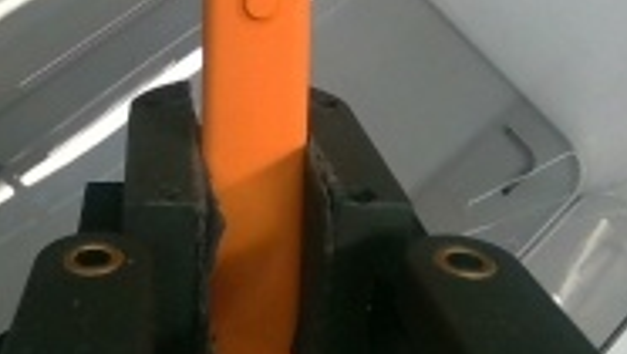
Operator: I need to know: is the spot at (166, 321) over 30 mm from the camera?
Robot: Yes
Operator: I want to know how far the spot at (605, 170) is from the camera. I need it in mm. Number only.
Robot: 319
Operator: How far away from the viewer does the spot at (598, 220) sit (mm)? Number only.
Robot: 313
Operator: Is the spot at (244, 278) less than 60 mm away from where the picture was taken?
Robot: No
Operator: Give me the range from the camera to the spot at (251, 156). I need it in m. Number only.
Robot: 0.087
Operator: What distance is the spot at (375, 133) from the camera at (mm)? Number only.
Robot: 296
